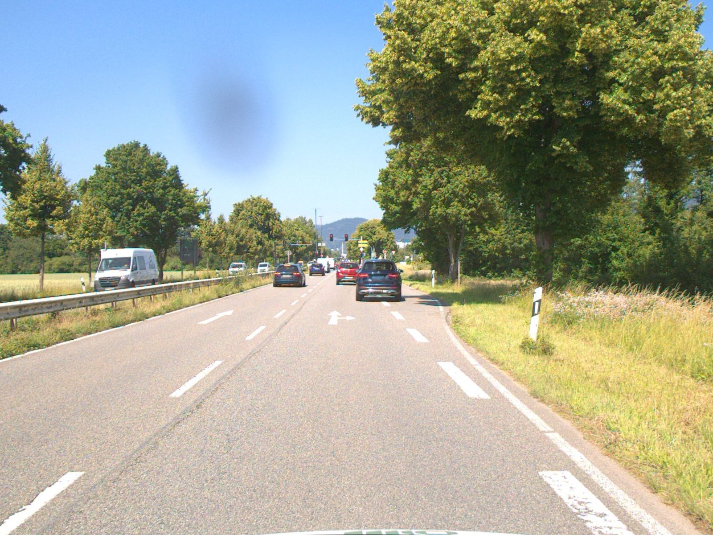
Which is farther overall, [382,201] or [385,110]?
[382,201]

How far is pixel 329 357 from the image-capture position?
38.5 feet

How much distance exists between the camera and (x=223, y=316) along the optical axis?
20.8 meters

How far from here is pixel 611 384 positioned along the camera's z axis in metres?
9.23

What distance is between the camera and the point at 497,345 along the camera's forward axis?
1253 cm

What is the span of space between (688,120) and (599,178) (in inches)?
213

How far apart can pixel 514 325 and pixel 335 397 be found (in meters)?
9.83

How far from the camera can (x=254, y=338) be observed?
14823 millimetres

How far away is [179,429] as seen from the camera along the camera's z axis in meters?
6.68

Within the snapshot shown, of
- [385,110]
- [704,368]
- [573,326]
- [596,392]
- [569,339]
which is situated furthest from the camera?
[385,110]

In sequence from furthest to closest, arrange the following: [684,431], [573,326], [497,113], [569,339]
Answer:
[497,113] > [573,326] > [569,339] > [684,431]

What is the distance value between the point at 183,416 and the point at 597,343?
28.2ft

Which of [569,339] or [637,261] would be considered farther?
[637,261]

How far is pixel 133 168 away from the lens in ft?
221

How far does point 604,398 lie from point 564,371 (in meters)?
2.21

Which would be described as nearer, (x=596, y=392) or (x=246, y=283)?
(x=596, y=392)

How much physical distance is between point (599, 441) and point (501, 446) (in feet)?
2.82

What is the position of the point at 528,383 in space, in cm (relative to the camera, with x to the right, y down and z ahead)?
(220, 142, 919)

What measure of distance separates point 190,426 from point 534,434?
10.4 ft

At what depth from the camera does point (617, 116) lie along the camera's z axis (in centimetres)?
2087

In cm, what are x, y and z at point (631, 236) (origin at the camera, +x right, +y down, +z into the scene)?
(1386, -150, 3609)

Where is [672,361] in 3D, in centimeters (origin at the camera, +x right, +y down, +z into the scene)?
(434, 124, 985)

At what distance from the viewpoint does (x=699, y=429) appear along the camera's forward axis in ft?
22.0
